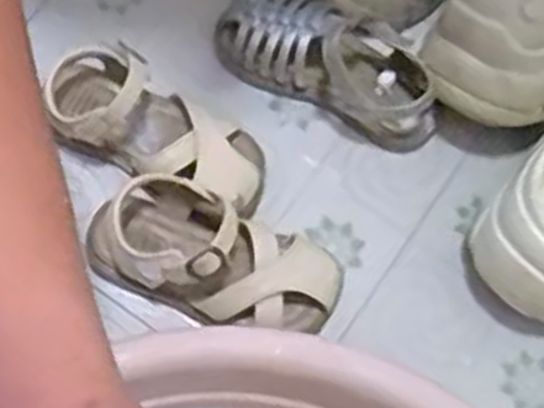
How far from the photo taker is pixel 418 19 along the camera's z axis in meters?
0.699

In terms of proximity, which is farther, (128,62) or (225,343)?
(128,62)

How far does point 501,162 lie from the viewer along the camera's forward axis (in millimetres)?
669

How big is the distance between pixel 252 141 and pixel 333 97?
0.066 meters

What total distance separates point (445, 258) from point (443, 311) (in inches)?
1.45

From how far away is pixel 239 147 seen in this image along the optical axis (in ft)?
2.029

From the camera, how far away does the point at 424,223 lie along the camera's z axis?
649 millimetres

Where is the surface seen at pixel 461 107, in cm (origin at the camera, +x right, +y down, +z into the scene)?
(11.9, -6.0, 62.8)

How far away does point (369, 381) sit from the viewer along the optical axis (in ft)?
1.469

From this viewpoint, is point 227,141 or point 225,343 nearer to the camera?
point 225,343

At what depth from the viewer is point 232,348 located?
43.6cm

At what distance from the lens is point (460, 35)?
24.43 inches

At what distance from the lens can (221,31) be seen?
661 millimetres

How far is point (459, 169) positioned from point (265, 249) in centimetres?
16.2

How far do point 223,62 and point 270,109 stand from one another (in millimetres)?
48

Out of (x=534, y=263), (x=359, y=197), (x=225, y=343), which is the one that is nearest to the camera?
(x=225, y=343)

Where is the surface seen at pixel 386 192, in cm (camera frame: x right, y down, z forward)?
(7.6, -0.7, 65.3)

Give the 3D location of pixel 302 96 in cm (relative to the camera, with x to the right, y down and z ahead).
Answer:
(2.0, -7.3, 65.8)

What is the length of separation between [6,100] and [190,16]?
0.416m

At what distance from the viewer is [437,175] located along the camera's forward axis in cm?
66.3

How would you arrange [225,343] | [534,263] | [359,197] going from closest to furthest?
[225,343] → [534,263] → [359,197]

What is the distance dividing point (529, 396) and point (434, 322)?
0.236 ft
